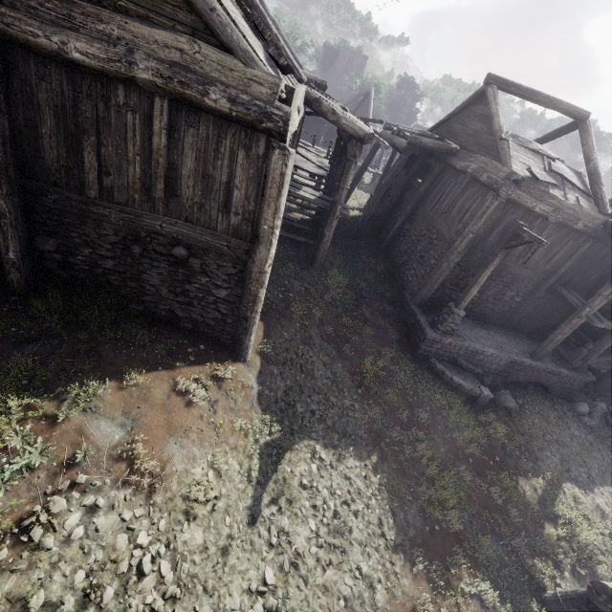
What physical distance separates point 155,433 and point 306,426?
4.35 meters

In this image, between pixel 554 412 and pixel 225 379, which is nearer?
pixel 225 379

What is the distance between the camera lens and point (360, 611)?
6.33 meters

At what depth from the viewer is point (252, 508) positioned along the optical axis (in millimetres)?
6645

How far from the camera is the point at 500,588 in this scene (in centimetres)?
775

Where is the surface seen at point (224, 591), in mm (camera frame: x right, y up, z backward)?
(-1452, -5069, -5434)

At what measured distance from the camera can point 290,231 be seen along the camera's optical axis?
1426cm

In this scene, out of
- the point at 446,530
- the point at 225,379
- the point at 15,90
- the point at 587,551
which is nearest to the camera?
the point at 15,90

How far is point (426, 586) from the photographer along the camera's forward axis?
7125 mm

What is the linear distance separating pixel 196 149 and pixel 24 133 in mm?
2982

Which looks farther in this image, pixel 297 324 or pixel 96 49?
pixel 297 324

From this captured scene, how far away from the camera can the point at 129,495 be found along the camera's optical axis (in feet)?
15.5

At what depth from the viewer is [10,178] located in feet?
18.1

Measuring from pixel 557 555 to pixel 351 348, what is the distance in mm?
8394

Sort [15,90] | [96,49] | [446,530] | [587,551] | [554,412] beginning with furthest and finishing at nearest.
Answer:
1. [554,412]
2. [587,551]
3. [446,530]
4. [15,90]
5. [96,49]

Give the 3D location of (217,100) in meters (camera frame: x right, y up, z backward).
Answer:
(-1.44, 3.33, -4.97)

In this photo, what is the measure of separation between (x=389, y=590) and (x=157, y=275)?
8695 mm

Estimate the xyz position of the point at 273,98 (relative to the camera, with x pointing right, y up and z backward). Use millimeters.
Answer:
(-547, 3430, -5070)

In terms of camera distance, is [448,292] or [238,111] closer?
[238,111]

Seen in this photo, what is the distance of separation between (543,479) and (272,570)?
10.1 metres

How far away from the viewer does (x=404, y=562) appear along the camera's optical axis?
24.0ft

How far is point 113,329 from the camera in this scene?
670 centimetres

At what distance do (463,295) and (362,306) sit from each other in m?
3.96
